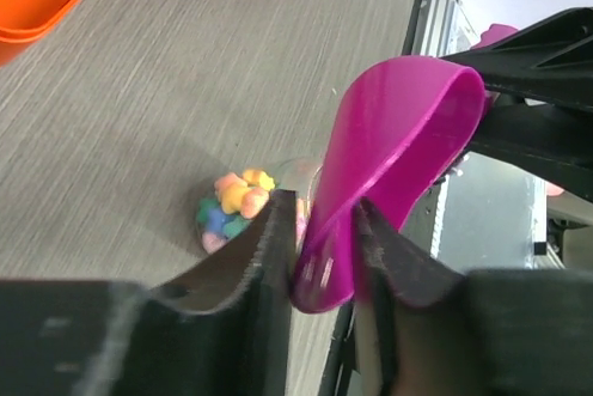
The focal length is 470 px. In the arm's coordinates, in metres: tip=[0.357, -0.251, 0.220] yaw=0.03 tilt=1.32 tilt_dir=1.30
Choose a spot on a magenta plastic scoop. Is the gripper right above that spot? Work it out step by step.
Magenta plastic scoop: pixel (409, 114)
Going straight down, the gripper lands at: (62, 240)
Gap right in the picture ≈ 0.002 m
Gap up in the picture ≈ 0.021 m
Picture right, in the arm's axes = (cos(yaw), sin(yaw)) = (cos(0.03), sin(0.03)) = (1.000, 0.030)
Picture up, in the arm's axes = (-sin(yaw), cos(yaw)) = (-0.030, 1.000)
Move = gap right × picture right + gap up × picture up = 0.002 × (1.000, 0.030) + 0.021 × (-0.030, 1.000) = (0.001, 0.021) m
Target = tip + move = (0.357, -0.251) + (0.001, 0.021) = (0.358, -0.230) m
Distance to move = √(0.001² + 0.021²) = 0.021 m
Lined up (within 0.02 m)? 0.021 ≥ 0.02, so no
